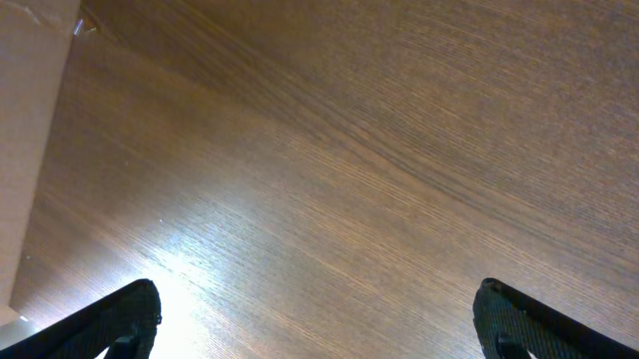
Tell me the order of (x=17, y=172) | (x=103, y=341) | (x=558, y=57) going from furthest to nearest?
(x=17, y=172) > (x=558, y=57) > (x=103, y=341)

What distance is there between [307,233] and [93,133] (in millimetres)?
267

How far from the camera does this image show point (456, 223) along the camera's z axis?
266 millimetres

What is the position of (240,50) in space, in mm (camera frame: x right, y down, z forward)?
(-75, -121, 299)

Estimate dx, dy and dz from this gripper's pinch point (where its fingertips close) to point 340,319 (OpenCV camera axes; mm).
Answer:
(20, 97, 209)

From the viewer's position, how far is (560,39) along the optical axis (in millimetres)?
231

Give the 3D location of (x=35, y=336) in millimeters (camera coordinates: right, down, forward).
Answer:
(-55, 30, 62)

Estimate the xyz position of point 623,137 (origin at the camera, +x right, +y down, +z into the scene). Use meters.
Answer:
(0.215, -0.031, 0.228)

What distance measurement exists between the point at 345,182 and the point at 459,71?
5.04 inches

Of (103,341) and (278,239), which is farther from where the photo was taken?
(278,239)

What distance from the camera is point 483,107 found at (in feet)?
0.82

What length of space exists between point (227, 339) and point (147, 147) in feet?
0.72

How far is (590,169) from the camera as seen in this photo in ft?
0.77

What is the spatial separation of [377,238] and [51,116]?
1.288 ft

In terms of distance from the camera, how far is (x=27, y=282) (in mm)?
418

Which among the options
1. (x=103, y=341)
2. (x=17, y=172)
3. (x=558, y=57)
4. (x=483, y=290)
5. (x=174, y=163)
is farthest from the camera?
(x=17, y=172)

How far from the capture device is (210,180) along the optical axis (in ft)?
1.06

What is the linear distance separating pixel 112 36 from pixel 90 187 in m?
0.17

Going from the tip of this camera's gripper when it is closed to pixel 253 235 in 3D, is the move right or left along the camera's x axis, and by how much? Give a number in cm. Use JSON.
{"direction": "left", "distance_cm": 6.6}

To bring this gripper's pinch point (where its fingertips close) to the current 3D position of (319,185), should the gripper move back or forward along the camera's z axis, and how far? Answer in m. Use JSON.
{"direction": "forward", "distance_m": 0.198}

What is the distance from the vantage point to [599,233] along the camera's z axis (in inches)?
9.42

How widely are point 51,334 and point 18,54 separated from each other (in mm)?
401

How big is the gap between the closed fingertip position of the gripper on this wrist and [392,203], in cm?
19.4

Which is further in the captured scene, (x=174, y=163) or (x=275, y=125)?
(x=174, y=163)

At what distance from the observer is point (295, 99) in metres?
0.29

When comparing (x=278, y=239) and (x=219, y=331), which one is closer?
(x=278, y=239)

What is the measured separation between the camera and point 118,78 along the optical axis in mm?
340
